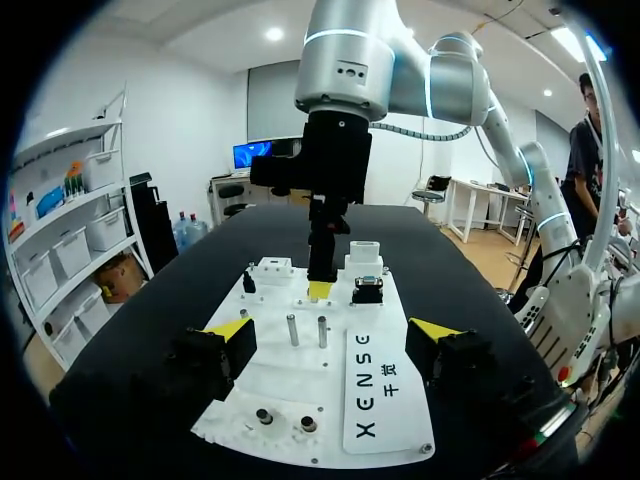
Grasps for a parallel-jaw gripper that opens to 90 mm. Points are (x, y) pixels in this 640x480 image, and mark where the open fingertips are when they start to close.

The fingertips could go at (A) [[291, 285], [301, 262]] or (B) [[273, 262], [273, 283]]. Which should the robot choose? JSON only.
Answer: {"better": "B", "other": "misses"}

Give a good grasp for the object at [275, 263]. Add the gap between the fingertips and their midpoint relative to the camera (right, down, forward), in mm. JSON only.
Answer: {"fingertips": [[258, 282], [297, 263]], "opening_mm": 85, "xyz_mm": [-84, 46, 343]}

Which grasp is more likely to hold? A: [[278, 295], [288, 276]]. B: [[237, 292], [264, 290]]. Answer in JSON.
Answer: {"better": "B", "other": "misses"}

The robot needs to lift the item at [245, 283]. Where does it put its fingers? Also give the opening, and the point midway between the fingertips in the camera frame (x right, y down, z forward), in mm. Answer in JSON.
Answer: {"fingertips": [[236, 293], [265, 289]], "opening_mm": 43, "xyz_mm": [-110, 66, 275]}

